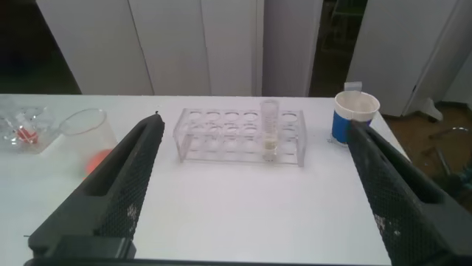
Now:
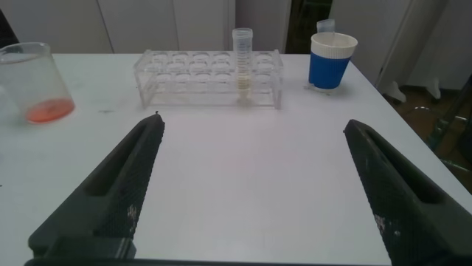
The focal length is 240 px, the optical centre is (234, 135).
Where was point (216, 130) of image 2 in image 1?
[244, 189]
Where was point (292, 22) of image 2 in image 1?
[321, 32]
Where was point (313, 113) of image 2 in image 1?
[334, 172]
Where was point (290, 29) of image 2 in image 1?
[319, 39]
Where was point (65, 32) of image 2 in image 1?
[107, 56]
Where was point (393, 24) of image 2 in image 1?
[428, 43]
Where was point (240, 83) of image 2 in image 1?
[267, 144]
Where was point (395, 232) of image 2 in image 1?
on the gripper
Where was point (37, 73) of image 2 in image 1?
[96, 138]
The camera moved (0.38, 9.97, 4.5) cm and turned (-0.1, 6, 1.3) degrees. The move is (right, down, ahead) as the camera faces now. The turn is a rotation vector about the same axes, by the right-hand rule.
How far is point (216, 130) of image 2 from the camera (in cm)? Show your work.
Same point in image 1: (244, 189)
Lens distortion: small
Corrected for the turn = (244, 189) rotated by (0.1, -6, -1.3) degrees = (220, 189)
Disparity in y = 189 - 130 = 59 px
Pixels from centre = 189 - 135 = 54 px
Depth = (focal length · move down - pixels from centre · move ahead) / disparity = (240 · 9.97 - 54 · 4.5) / 59 = (2392.8 - 243) / 59 = 2149.8 / 59 = 36.4 cm
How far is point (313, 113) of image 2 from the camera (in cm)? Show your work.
Same point in image 1: (334, 172)
Lens distortion: small
Corrected for the turn = (334, 172) rotated by (0.1, -6, -1.3) degrees = (306, 168)
Disparity in y = 168 - 113 = 55 px
Pixels from centre = 168 - 135 = 33 px
Depth = (focal length · move down - pixels from centre · move ahead) / disparity = (240 · 9.97 - 33 · 4.5) / 55 = (2392.8 - 148.5) / 55 = 2244.3 / 55 = 40.8 cm
